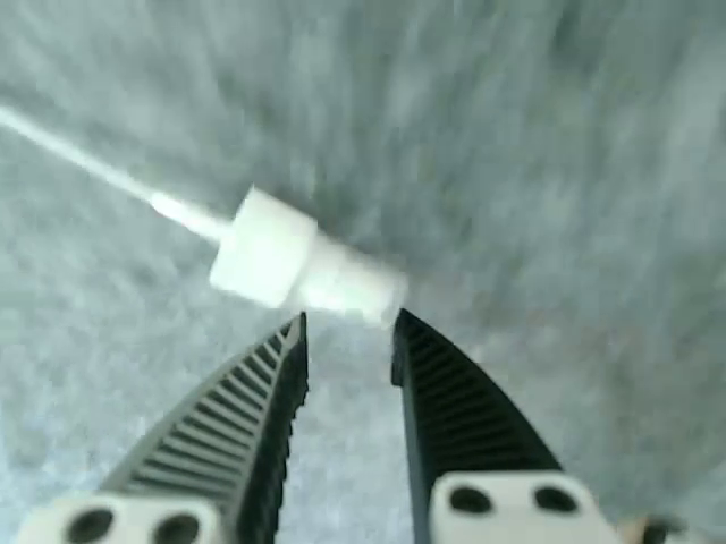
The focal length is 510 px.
For this photo, is the spot at (x=205, y=159) or the spot at (x=513, y=456) closer to the camera?
A: the spot at (x=513, y=456)
B: the spot at (x=205, y=159)
Answer: A
Check whether the distance from the camera to the spot at (x=670, y=23) exceeds 7 cm.
A: No
B: Yes
Answer: B
Range to the spot at (x=517, y=22)?
A: 5.7 cm
B: 3.0 cm
C: 10.6 cm
D: 19.7 cm
Answer: C
what depth is the spot at (x=692, y=175) at
A: 12.6 cm
B: 5.2 cm
C: 8.1 cm
Answer: A
If I'm looking through this camera, how far away is the spot at (x=437, y=171)?
A: 12.1 cm
B: 6.2 cm
Answer: A
the camera and the spot at (x=466, y=180) less than 20 cm apart?
A: No
B: Yes
Answer: B
How distant is the spot at (x=513, y=456) from the spot at (x=466, y=180)?
A: 13.5 cm
B: 28.2 cm
C: 6.4 cm
Answer: C
